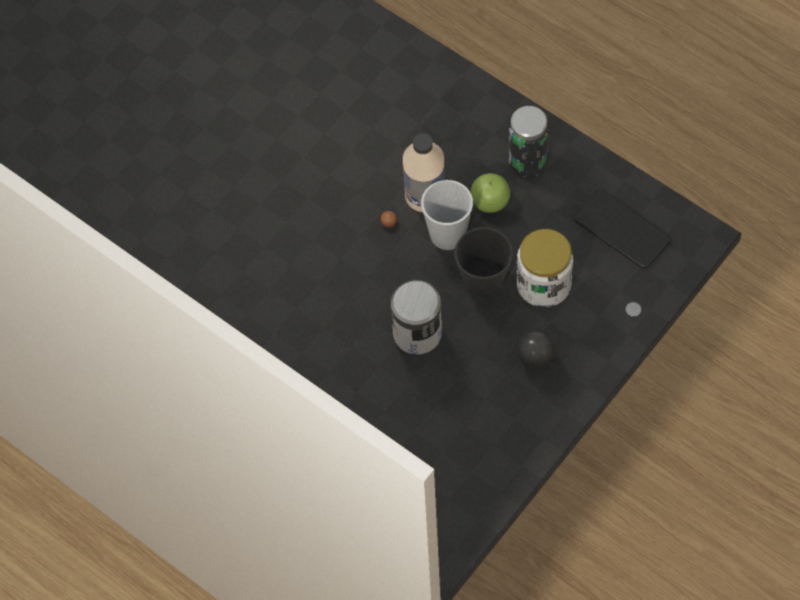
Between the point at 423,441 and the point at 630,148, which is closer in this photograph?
the point at 423,441

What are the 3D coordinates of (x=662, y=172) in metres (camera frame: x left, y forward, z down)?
(-0.514, 4.436, -0.250)

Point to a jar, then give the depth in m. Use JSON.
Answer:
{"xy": [528, 141], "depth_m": 3.486}

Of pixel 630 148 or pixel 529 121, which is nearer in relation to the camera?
pixel 529 121

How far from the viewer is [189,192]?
11.787ft

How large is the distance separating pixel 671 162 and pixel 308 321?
1.215 m

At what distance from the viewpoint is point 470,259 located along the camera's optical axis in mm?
3502

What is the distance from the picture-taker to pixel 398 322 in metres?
3.372

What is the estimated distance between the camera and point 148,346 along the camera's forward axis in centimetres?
311.3

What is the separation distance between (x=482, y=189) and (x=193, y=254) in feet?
1.518

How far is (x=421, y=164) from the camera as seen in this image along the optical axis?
3452 mm

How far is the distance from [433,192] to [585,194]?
0.840 ft

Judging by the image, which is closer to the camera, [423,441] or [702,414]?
[423,441]

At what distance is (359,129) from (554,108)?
95.8 centimetres

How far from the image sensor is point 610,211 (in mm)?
3543

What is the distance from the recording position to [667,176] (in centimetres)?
443.2

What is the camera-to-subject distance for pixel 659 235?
352.0cm

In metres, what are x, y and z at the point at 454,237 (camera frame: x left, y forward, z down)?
(-0.084, 3.487, -0.096)
